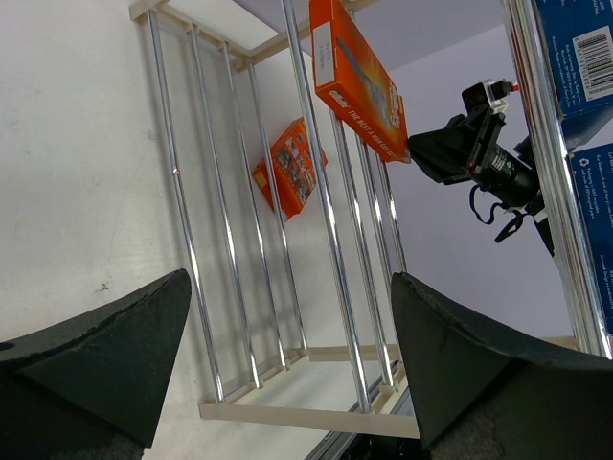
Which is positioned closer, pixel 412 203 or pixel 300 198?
pixel 300 198

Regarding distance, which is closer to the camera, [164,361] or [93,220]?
[164,361]

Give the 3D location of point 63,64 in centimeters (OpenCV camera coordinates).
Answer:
(-21.7, -15.3, 33.6)

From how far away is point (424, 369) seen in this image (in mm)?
109

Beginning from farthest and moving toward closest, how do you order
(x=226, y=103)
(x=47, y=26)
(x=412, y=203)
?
(x=412, y=203) → (x=226, y=103) → (x=47, y=26)

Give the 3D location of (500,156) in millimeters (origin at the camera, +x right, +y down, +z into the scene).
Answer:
(254, -101, 485)

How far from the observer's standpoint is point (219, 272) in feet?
1.493

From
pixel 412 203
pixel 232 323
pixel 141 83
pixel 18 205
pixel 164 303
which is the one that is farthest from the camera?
pixel 412 203

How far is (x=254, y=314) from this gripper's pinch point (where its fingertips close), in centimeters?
36.1

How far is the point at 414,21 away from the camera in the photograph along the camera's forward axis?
0.771m

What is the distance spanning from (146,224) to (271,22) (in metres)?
0.484

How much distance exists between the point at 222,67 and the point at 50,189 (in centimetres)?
31.8

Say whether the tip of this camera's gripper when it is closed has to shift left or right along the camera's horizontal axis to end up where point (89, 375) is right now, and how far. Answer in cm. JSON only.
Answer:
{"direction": "left", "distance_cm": 4.1}

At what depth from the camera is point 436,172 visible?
20.07 inches

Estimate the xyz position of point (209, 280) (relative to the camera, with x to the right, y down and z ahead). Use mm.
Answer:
(-110, 53, 437)

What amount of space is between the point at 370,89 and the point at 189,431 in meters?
0.387

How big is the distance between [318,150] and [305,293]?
340 mm

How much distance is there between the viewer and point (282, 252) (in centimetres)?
57.3

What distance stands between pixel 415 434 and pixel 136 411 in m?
0.244

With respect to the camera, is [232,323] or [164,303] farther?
[232,323]

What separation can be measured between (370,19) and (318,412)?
28.40 inches

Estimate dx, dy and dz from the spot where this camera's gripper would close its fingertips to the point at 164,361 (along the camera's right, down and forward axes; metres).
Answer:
(-0.041, 0.024, -0.028)

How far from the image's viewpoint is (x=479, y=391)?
2.95 inches

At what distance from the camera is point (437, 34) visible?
828 mm

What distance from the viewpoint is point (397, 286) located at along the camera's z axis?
0.140m

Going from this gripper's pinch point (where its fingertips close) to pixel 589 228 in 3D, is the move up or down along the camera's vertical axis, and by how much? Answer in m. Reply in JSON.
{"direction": "up", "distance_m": 0.021}

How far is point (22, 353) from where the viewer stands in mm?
69
